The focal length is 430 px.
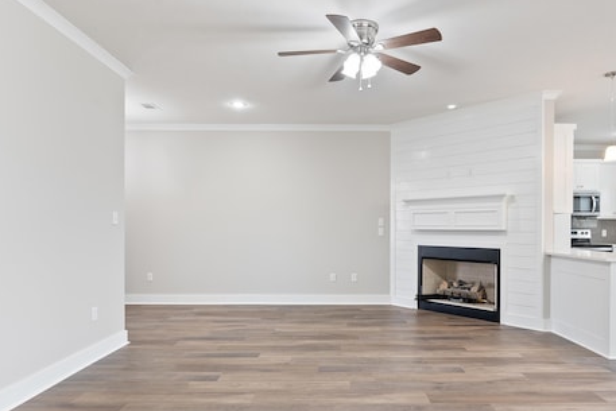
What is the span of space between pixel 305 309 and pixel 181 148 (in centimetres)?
312

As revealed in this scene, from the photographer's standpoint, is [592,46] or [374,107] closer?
[592,46]

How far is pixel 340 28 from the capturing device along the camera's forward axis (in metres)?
2.86

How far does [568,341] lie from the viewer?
429 centimetres

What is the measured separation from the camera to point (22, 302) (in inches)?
120

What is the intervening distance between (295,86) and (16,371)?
3599 millimetres

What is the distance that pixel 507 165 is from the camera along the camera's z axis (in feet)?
17.3

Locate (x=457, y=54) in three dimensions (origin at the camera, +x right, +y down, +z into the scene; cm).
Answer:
(136, -136, 390)

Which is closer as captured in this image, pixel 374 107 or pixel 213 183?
pixel 374 107

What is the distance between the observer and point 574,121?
606cm

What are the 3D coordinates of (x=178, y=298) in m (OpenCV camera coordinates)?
(-1.98, 1.44, 6.70)

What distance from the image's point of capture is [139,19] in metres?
3.46

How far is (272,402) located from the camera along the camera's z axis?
9.45ft

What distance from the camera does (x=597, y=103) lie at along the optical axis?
5.21 metres

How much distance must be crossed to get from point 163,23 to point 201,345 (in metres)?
2.94

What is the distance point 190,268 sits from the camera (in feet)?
22.1

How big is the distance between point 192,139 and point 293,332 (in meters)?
3.57

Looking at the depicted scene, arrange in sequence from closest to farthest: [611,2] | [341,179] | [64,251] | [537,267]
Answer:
[611,2], [64,251], [537,267], [341,179]

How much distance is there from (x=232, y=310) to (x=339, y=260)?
1749 millimetres

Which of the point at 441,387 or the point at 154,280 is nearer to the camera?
the point at 441,387

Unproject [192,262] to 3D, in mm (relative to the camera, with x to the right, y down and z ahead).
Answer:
(-1774, 885, 6736)

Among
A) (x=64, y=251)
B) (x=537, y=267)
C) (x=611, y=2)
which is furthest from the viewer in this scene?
(x=537, y=267)

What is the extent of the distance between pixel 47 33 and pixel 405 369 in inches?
150
